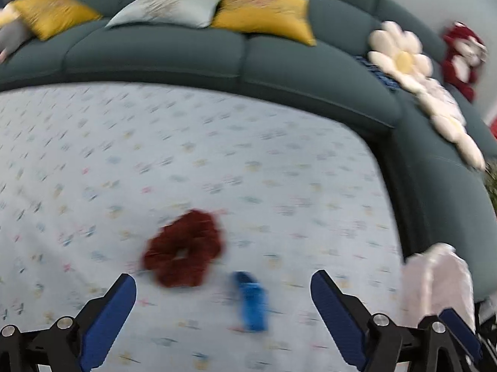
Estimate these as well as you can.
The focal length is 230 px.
Along the camera's viewing axis, the pale blue flower-print cloth is 25 centimeters out.
In this image, the depth of the dark red velvet scrunchie is roughly 23 centimeters.
The physical width of the dark red velvet scrunchie comes out to 8 centimeters.
